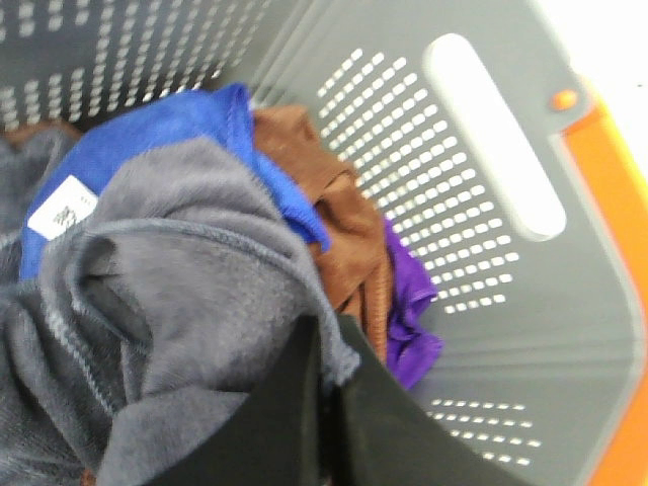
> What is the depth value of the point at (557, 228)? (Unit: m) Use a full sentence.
Looking through the camera, the point at (557, 228) is about 0.249 m away.
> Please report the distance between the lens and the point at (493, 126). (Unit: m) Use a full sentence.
Along the camera's viewing axis, the point at (493, 126) is 0.254 m out.
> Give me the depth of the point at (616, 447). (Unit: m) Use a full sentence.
The camera sees the point at (616, 447) at a depth of 0.192 m.
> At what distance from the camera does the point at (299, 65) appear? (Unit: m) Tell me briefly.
The point at (299, 65) sits 0.311 m from the camera.
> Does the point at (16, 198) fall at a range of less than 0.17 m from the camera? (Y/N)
N.
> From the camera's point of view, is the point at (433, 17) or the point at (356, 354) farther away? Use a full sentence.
In terms of distance to the camera, between the point at (356, 354) and the point at (433, 17) the larger belongs to the point at (433, 17).
